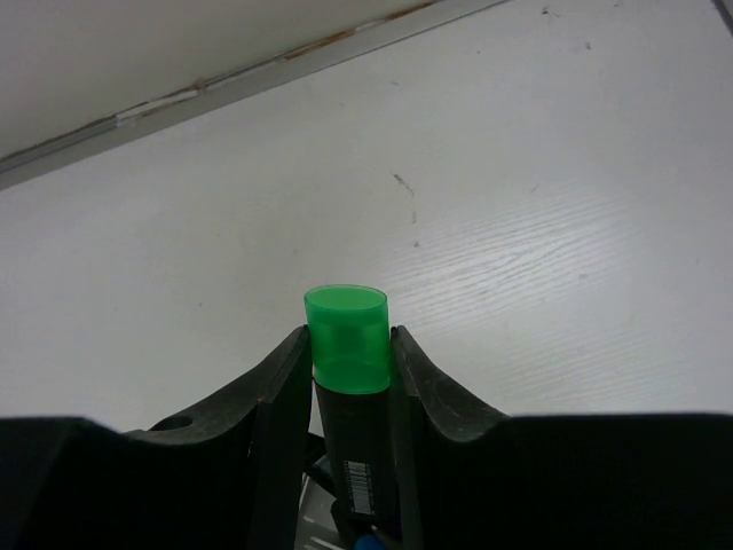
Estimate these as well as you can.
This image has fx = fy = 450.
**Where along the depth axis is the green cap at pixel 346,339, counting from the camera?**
roughly 13.5 centimetres

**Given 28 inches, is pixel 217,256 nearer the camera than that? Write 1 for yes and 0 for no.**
1

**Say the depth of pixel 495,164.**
roughly 33.4 centimetres

